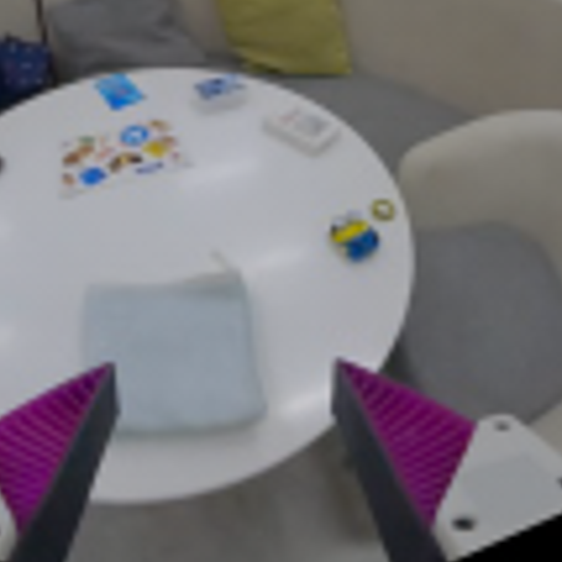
From this vantage point, how far off is pixel <291, 391>? Use a full sentence.
Looking through the camera, pixel <291, 391> is about 497 millimetres away.
Is it pixel <359, 112> or pixel <112, 244> that's farther from the camera? Use a full sentence.
In terms of distance to the camera, between pixel <359, 112> and pixel <112, 244> the larger belongs to pixel <359, 112>.
Depth reading at pixel <112, 349>? Use a full sentence.
Judging by eye, pixel <112, 349> is 497 millimetres from the camera.
What depth would a depth sensor at the camera report for pixel <223, 517>? Use a full sentence.
Pixel <223, 517> has a depth from the camera of 1035 millimetres.
Taking depth into account, what's the distance between pixel <223, 517> and pixel <165, 391>? Use a full sentence.
The distance from pixel <223, 517> to pixel <165, 391> is 742 millimetres.
How far is pixel <165, 391> from where the picture was taken? Use a full sentence.
Pixel <165, 391> is at a depth of 469 millimetres.
Estimate, in the real 3D scene, the distance from pixel <359, 112> to pixel <112, 349>. Use a full sentence.
A string stretched from pixel <359, 112> to pixel <112, 349> would measure 1050 millimetres.
From where this photo was taken, how far away is pixel <359, 160>? Use a full sentence.
Measured from the camera, pixel <359, 160> is 737 millimetres away.
